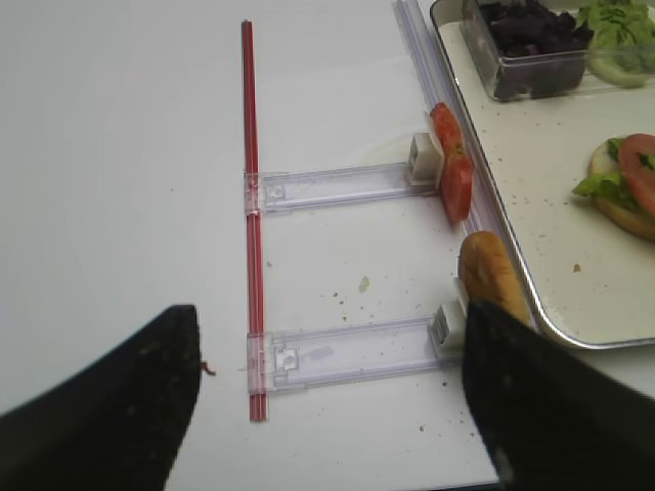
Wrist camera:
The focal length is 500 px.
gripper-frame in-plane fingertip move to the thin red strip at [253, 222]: Left 5.4cm / down 6.3cm
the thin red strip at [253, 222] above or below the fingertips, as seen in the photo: Above
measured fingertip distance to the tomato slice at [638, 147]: 32.9cm
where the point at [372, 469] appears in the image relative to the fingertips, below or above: Below
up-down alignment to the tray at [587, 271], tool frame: Down 8.5cm
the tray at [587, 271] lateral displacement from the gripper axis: Right 17.6cm
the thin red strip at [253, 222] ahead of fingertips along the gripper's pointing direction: 23.9cm
